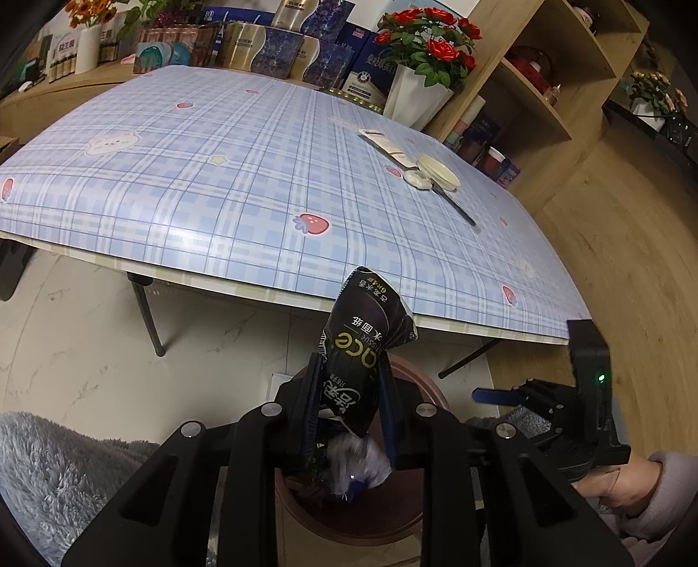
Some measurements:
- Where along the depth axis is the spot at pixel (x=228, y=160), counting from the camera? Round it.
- 22 cm
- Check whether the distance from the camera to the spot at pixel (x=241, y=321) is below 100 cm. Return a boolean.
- True
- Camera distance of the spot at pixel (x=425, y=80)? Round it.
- 47 cm
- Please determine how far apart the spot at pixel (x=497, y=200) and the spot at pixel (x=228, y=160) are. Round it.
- 64 cm
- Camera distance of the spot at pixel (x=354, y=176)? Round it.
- 29 cm
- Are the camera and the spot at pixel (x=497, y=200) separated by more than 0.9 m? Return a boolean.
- False
